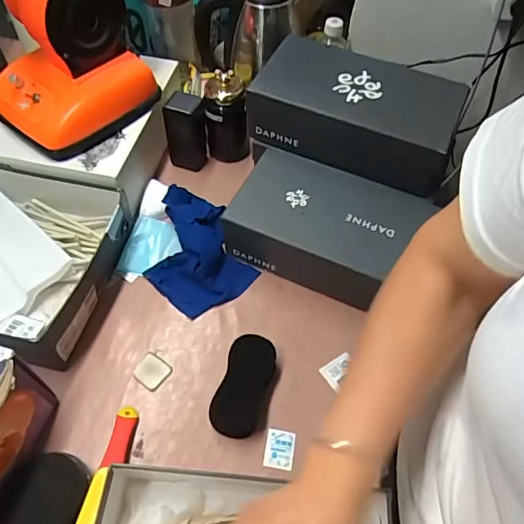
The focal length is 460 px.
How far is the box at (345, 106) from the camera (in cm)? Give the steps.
Opposite edges: (246, 91), (449, 153)
True size ≈ 33.2 cm
Apparent size = √((449 - 246)² + (153 - 91)²) = 212 px
Depth = focal length × true size / apparent size = 460 × 33.2 / 212 = 72.0 cm
